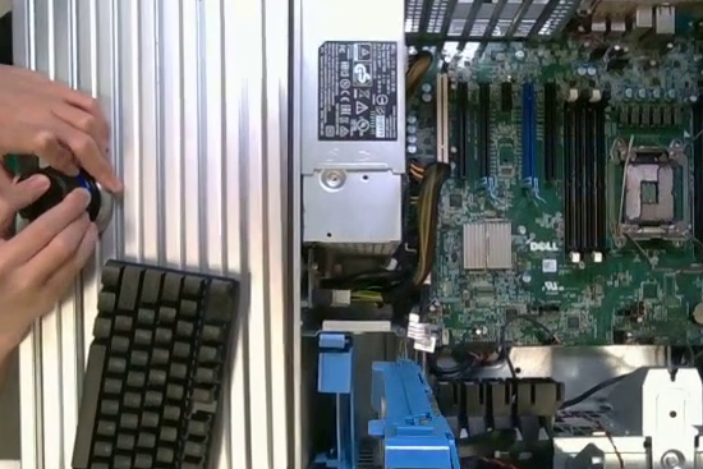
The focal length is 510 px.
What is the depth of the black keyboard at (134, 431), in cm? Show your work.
Physical size ≈ 12.2 cm
Edge pixels: (79, 422), (211, 445)
Apparent size = √((211 - 79)² + (445 - 422)²) = 134 px
Depth = focal length · physical size / apparent size = 510 · 12.2 / 134 = 46.4 cm
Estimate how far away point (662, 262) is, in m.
0.473
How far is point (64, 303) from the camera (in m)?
0.485
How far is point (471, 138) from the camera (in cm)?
47.0
